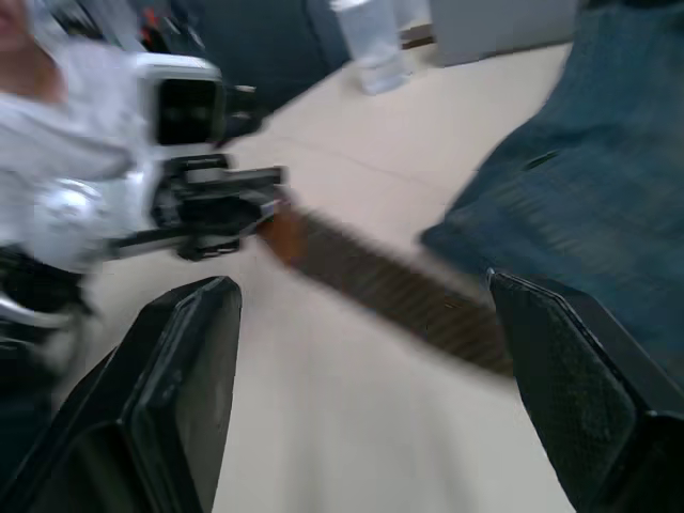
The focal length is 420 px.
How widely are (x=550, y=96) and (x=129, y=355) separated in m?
0.438

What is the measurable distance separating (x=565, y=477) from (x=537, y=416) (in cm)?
1.2

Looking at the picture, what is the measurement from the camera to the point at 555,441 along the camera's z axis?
0.238 ft

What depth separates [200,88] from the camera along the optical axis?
0.735 feet

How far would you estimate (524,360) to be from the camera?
3.34 inches

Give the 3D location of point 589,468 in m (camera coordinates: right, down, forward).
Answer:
(0.039, 0.034, 0.064)

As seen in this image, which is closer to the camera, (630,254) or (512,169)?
(630,254)

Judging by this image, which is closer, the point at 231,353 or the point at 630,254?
the point at 231,353

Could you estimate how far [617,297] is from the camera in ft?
0.739

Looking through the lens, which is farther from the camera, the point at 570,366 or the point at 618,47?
the point at 618,47

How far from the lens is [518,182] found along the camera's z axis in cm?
32.5

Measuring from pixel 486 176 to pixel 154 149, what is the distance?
0.842 feet

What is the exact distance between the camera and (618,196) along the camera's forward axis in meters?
0.270

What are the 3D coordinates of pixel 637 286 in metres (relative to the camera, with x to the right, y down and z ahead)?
(0.165, 0.021, 0.227)

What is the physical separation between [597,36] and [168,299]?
0.479 m

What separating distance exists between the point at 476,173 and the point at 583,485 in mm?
323

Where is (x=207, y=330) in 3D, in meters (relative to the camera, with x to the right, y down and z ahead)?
(-0.022, 0.014, 0.071)

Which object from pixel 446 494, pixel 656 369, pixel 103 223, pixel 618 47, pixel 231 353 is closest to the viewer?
pixel 656 369

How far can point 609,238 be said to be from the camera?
250 millimetres

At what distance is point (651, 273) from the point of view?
23.1 centimetres

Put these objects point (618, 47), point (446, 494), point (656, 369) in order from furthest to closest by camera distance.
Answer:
point (618, 47)
point (446, 494)
point (656, 369)

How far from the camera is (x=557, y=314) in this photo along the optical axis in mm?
70

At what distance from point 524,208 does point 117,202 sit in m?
0.282
